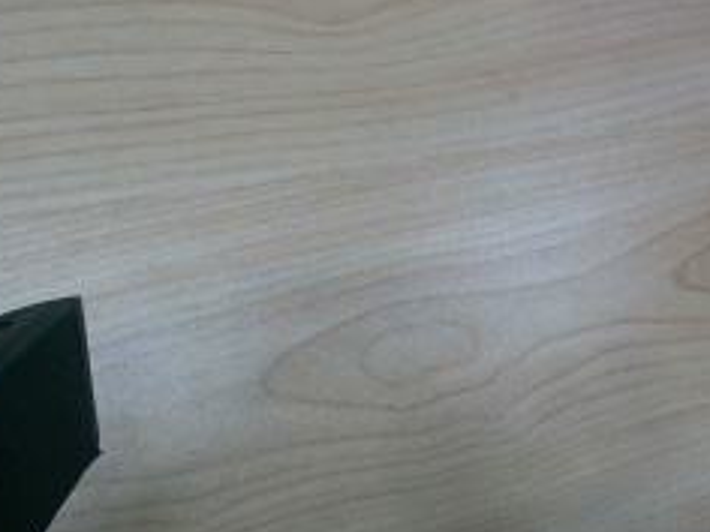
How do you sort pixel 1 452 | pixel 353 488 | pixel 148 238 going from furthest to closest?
pixel 148 238
pixel 353 488
pixel 1 452

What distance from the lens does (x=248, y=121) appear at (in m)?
0.156

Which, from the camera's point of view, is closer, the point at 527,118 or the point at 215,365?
the point at 215,365

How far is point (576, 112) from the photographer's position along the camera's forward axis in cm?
17.5

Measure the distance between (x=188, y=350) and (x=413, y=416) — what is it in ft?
0.148

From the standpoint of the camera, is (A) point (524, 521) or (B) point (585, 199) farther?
(B) point (585, 199)

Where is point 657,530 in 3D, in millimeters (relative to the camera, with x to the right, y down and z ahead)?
(57, 50, 120)

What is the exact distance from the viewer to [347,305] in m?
0.135

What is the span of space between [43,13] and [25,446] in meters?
0.130

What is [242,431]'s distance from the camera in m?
0.118

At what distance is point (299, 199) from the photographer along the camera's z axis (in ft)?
0.481

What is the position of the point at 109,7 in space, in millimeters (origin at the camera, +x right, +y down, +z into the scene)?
(-62, -65, 169)

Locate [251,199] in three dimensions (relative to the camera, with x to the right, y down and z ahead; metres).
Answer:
(-0.023, -0.014, 0.145)

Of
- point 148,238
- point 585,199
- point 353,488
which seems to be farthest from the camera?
point 585,199

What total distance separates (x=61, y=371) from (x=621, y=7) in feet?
0.631

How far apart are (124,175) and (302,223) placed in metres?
0.040

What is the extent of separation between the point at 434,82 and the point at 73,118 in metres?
0.089

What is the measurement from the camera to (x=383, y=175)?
0.154m

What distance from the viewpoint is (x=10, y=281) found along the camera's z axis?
12.7 centimetres

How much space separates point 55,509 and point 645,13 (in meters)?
0.206

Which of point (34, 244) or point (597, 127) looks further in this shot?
point (597, 127)

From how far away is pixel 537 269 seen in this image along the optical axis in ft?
0.482

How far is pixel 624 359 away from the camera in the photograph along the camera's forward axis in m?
0.138
